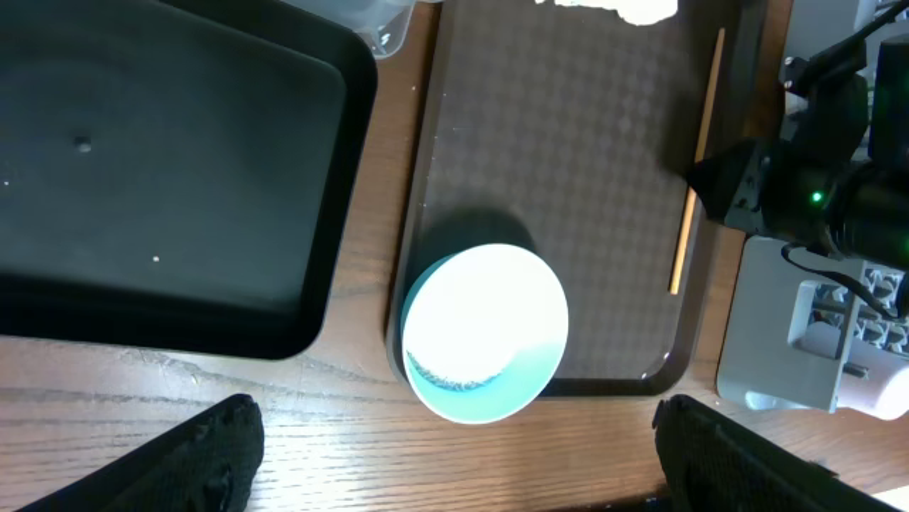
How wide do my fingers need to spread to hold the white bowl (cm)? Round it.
12 cm
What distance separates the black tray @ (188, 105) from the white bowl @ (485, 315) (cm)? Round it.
23 cm
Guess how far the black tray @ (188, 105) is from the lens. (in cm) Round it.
25 cm
